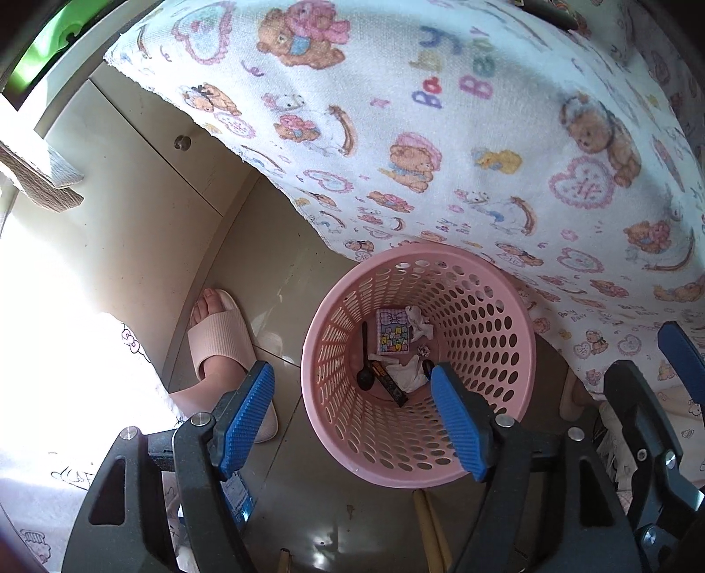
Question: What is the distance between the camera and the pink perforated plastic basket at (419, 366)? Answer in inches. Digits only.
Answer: 17

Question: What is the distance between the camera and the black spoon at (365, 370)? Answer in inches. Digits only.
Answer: 17

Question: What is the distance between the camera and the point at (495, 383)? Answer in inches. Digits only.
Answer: 11

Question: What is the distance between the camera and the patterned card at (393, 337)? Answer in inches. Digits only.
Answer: 17

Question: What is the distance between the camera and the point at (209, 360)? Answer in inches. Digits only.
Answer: 14

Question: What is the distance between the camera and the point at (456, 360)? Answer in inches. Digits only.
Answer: 15

